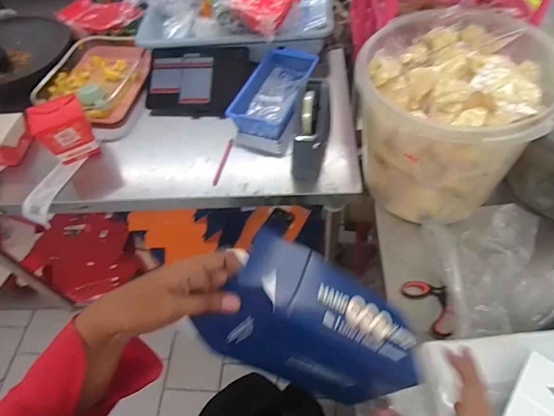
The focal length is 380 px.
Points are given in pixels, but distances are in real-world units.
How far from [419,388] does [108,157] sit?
75.8 centimetres

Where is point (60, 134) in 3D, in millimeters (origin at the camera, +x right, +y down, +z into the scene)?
(-437, -148, 778)

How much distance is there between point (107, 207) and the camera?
2.620 ft

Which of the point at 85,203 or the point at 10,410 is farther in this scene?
the point at 85,203

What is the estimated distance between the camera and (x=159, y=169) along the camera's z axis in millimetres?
836

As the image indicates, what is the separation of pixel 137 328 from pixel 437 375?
0.411 meters

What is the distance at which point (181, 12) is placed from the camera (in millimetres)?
1002

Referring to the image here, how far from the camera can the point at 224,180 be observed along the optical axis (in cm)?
79.0

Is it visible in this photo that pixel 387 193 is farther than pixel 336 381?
Yes

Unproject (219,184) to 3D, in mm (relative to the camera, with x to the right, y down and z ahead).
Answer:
(-118, -48, 785)

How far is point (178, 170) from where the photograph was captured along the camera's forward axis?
826 millimetres

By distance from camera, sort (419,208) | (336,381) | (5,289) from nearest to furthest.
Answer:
(336,381)
(419,208)
(5,289)

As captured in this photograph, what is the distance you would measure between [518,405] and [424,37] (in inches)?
21.72

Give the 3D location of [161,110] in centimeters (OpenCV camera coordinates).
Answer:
(-27.5, -23.1, 91.6)

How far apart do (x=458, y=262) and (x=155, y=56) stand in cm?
81.0

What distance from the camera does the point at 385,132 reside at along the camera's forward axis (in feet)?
1.922

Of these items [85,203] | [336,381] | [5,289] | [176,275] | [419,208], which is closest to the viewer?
[176,275]

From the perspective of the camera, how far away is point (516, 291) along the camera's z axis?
597 mm

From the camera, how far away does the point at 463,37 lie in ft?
2.062

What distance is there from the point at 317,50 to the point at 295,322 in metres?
0.808

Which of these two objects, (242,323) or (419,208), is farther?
(419,208)

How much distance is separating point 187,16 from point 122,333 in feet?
2.939

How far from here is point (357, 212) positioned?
4.408ft
